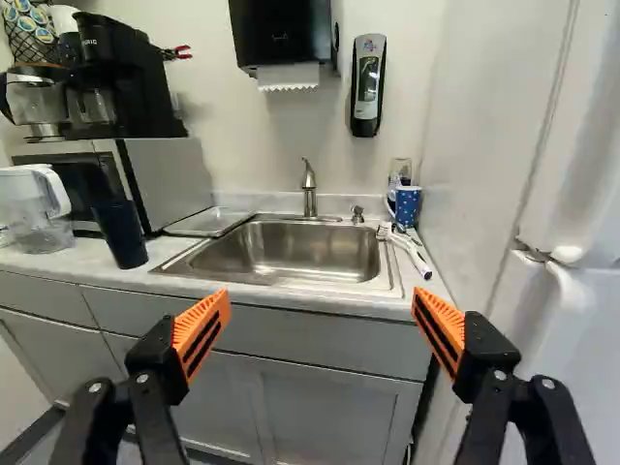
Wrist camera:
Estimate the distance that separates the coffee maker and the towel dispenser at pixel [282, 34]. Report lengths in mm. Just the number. 519
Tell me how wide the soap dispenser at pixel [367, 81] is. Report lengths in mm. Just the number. 105
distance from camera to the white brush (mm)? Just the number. 606
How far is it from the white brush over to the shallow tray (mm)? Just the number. 796
